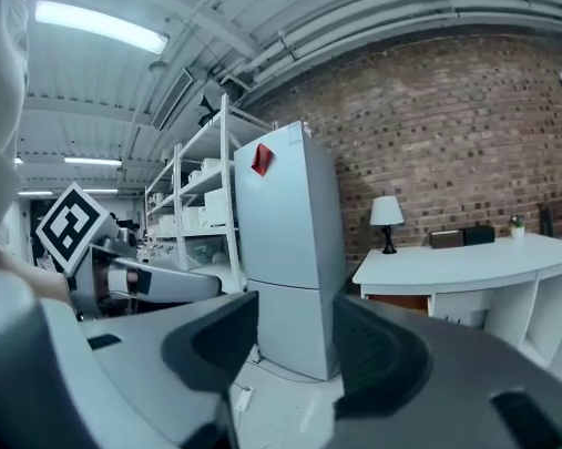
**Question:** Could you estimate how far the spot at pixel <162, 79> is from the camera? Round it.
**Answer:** Along the camera's viewing axis, the spot at pixel <162, 79> is 148 cm out.

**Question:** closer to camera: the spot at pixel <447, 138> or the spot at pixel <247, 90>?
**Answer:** The spot at pixel <447, 138> and the spot at pixel <247, 90> differ in depth, and the closer of them is the spot at pixel <447, 138>.

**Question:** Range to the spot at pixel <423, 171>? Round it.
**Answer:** By my estimate, the spot at pixel <423, 171> is 88 cm from the camera.

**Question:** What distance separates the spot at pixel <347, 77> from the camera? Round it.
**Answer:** The estimated depth of the spot at pixel <347, 77> from the camera is 110 cm.

